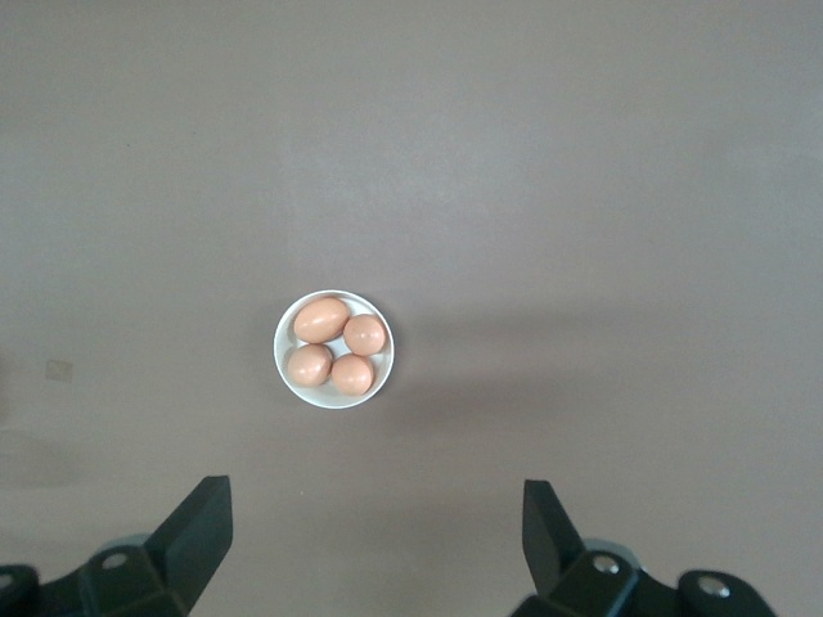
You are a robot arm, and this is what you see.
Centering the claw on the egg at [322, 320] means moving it 3.1 inches to the left and 0.4 inches up.
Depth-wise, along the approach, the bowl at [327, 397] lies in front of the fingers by 13.2 inches.
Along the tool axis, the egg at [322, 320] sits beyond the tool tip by 13.1 inches.
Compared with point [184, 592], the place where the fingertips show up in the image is higher.
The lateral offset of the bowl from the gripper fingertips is 2.9 inches to the left.
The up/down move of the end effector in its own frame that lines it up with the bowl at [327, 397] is 2.7 inches down.
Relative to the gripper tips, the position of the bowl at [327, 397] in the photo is higher.
